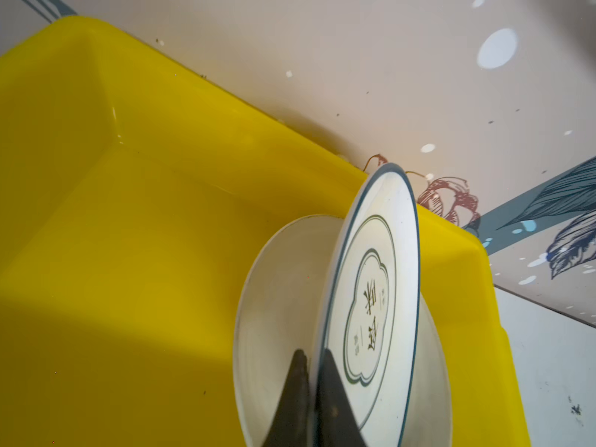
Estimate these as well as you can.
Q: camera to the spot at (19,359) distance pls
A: 15.8 cm.
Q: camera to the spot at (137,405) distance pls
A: 17.0 cm.
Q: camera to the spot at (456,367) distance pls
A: 21.5 cm.
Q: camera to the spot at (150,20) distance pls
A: 17.8 cm.
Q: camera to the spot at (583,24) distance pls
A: 14.1 cm.
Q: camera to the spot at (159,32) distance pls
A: 18.3 cm.
